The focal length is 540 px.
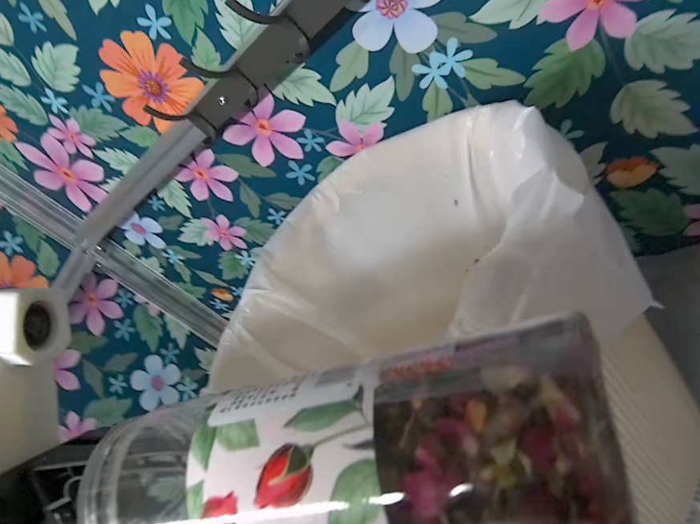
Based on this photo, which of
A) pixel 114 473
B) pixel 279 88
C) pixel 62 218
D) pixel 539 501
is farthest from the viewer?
pixel 62 218

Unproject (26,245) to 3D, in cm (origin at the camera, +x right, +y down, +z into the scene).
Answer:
(-50.2, -2.3, 78.9)

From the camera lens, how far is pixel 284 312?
0.453m

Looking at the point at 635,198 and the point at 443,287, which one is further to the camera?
the point at 635,198

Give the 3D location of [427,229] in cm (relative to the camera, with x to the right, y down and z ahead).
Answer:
(5.6, -2.1, 42.9)

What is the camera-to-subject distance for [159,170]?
24.85 inches

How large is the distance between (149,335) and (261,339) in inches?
20.52

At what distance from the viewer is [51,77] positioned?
60.4 cm

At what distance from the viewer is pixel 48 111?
0.643 m

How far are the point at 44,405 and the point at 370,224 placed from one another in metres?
0.289

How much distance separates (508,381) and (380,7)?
406mm

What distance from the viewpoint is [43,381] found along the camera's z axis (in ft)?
0.768

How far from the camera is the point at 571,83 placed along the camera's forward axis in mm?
489

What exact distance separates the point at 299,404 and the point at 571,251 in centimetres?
16.1

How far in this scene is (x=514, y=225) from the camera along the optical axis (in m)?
0.264

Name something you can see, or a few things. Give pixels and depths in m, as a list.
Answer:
- reddish-brown dried flower tea (509, 477): 0.123 m

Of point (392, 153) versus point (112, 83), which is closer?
point (392, 153)

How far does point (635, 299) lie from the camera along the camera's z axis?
287mm
